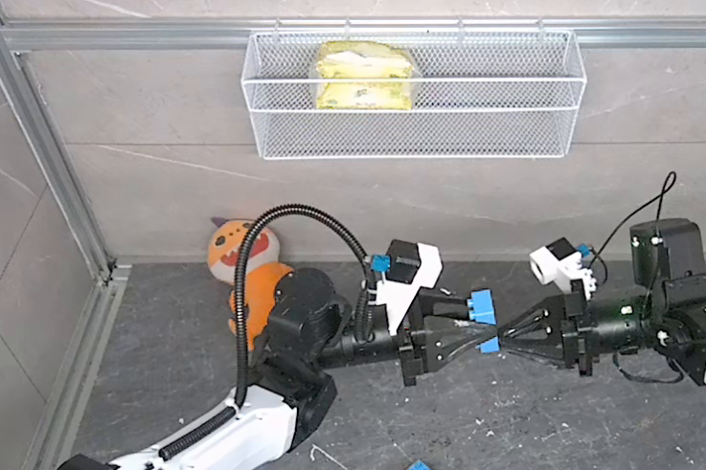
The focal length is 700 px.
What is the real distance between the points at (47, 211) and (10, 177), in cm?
10.9
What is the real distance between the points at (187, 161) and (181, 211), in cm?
10.4
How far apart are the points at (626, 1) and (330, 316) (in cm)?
61.5
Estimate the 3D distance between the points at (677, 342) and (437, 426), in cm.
46.0
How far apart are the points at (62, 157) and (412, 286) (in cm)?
72.3
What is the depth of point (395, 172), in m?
1.12
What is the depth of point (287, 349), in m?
0.66
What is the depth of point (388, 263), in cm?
64.4
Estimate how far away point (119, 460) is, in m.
0.51
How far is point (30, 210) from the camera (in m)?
1.06
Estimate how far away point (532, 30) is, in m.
0.92
